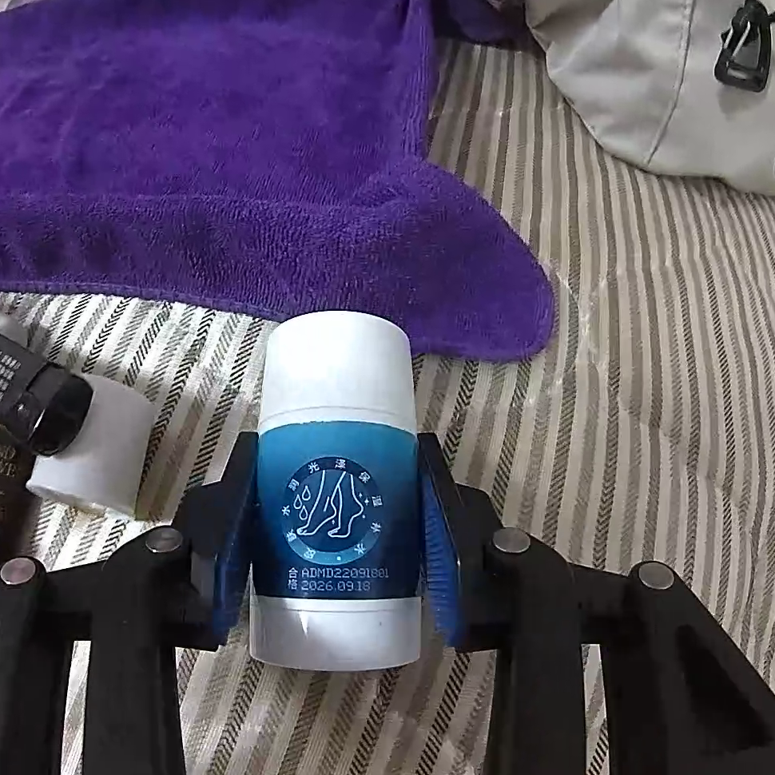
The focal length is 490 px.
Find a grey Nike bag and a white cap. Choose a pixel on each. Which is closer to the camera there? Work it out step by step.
Grey Nike bag: at (676, 53), depth: about 13.2 cm
White cap: at (329, 363), depth: about 10.1 cm
Depths: 10.1 < 13.2
Answer: white cap
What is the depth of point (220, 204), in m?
0.12
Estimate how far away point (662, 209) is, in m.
0.17
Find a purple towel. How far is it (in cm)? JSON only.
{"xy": [218, 140], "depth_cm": 19.0}
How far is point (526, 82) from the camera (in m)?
0.22
